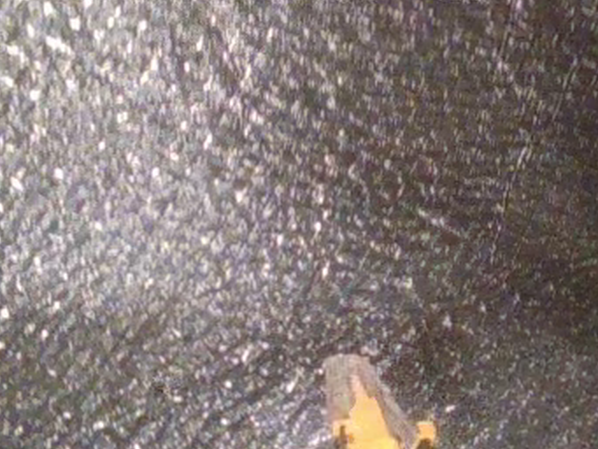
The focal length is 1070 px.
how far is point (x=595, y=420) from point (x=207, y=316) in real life 13.0 cm.
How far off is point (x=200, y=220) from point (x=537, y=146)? 11.8 cm.
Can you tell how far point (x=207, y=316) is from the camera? 33.4 cm.
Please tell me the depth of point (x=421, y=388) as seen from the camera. 33.6 cm.
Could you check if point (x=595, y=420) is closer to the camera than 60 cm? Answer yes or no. Yes.
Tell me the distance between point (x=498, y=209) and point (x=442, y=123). 3.5 cm.
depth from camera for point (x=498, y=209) 35.5 cm.
